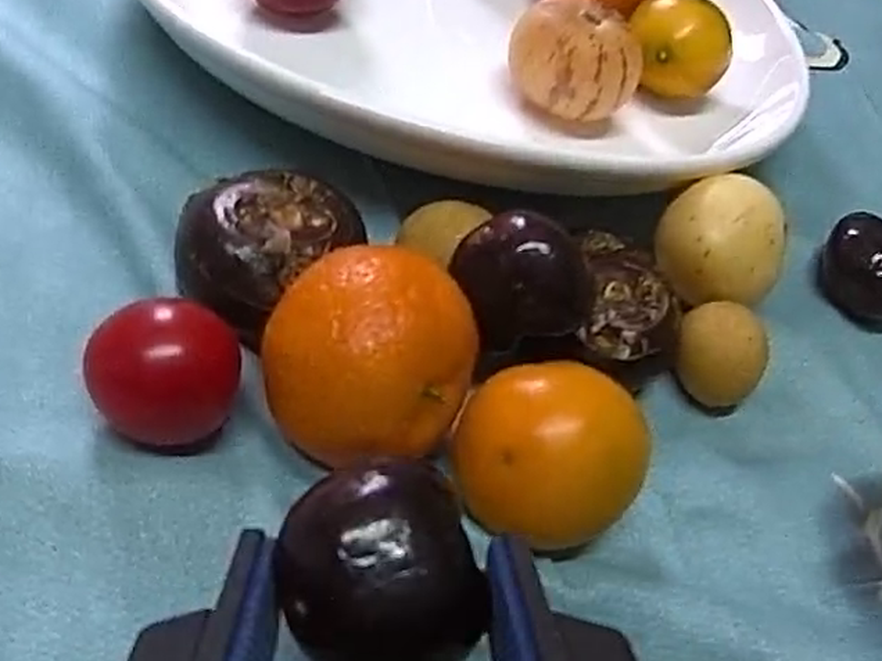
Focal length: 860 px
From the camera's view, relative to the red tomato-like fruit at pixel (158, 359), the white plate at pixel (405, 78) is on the right.
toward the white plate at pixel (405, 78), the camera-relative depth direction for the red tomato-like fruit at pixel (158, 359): farther
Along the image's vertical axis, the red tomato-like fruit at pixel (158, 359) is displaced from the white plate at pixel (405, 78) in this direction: down.
